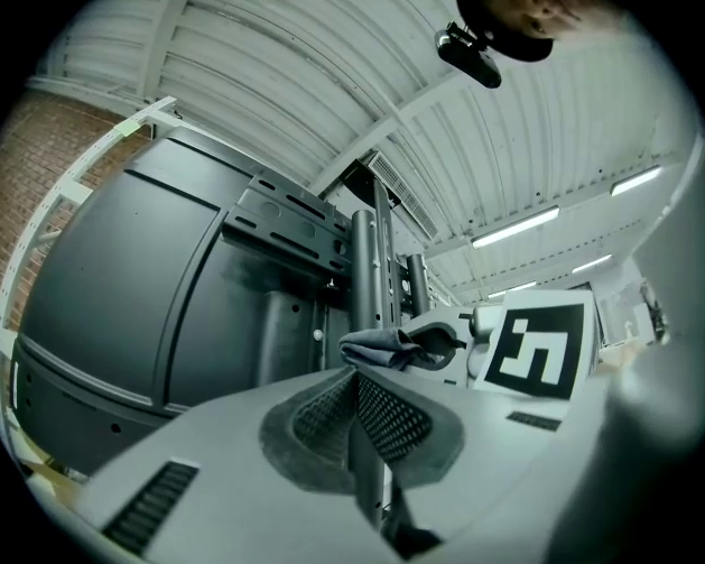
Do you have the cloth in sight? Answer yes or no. yes
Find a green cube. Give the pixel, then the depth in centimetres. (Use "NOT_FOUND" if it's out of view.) NOT_FOUND
